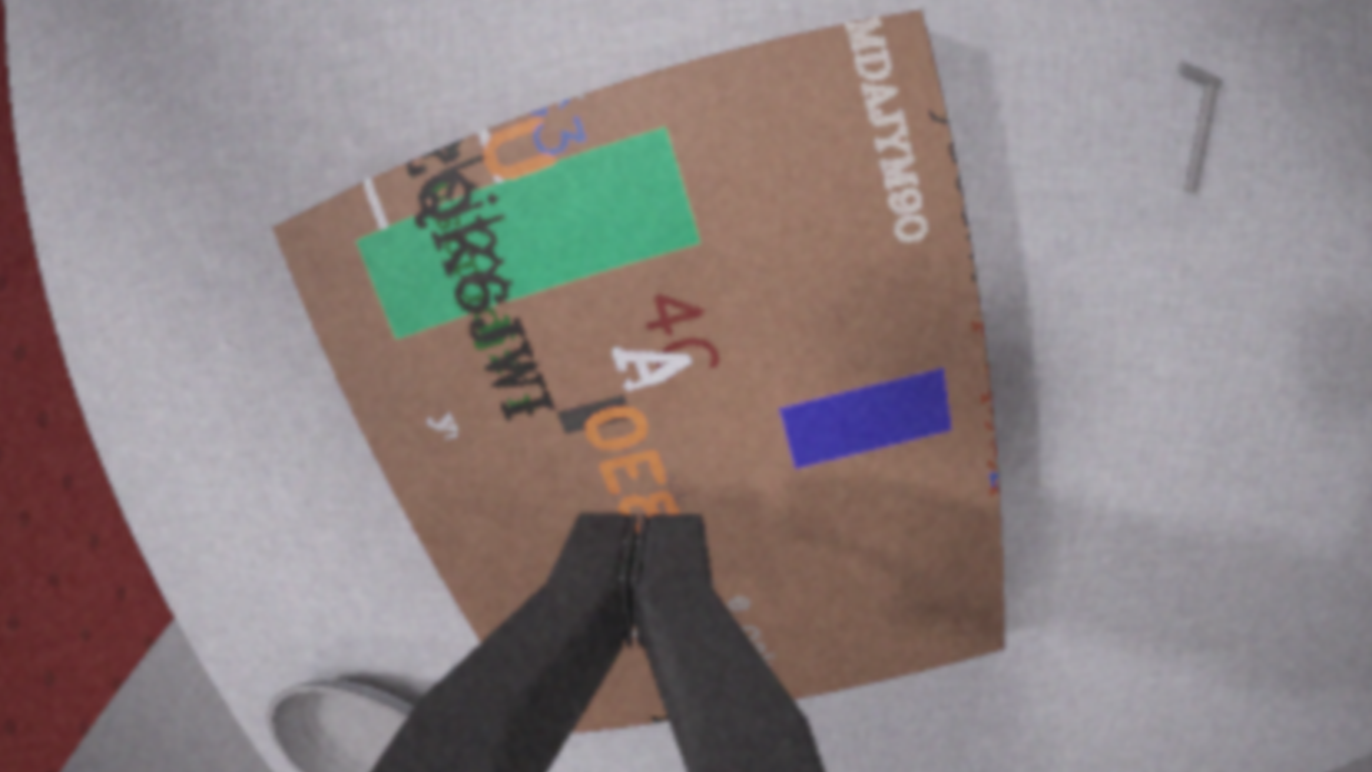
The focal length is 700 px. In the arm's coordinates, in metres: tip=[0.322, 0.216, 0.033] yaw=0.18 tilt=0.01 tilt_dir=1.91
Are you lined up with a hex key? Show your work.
Hex key: at (1204, 120)
Spot straight below the gripper: (658, 449)
Error right in the image ≈ 0.136 m
Error up in the image ≈ 0.084 m
Image right, in the arm's axes = (cos(yaw), sin(yaw)) = (cos(0.18), sin(0.18)) = (0.984, 0.179)
Image up, in the arm's axes = (-sin(yaw), cos(yaw)) = (-0.179, 0.984)
Move = error right × image right + error up × image up = 0.136 × (0.984, 0.179) + 0.084 × (-0.179, 0.984) = (0.119, 0.107) m
New position = tip + move = (0.322, 0.216) + (0.119, 0.107) = (0.441, 0.323) m
Length of the move = √(0.119² + 0.107²) = 0.160 m
Lined up (within 0.02 m)? 0.160 ≥ 0.02, so no
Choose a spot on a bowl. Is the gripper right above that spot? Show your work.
Bowl: at (333, 730)
Spot straight below the gripper: (658, 449)
Error right in the image ≈ -0.144 m
Error up in the image ≈ -0.142 m
Image right, in the arm's axes = (cos(yaw), sin(yaw)) = (cos(0.18), sin(0.18)) = (0.984, 0.179)
Image up, in the arm's axes = (-sin(yaw), cos(yaw)) = (-0.179, 0.984)
Move = error right × image right + error up × image up = -0.144 × (0.984, 0.179) + (-0.142) × (-0.179, 0.984) = (-0.116, -0.166) m
New position = tip + move = (0.322, 0.216) + (-0.116, -0.166) = (0.206, 0.050) m
Length of the move = √((-0.116)² + (-0.166)²) = 0.203 m
Lined up (within 0.02 m)? 0.203 ≥ 0.02, so no
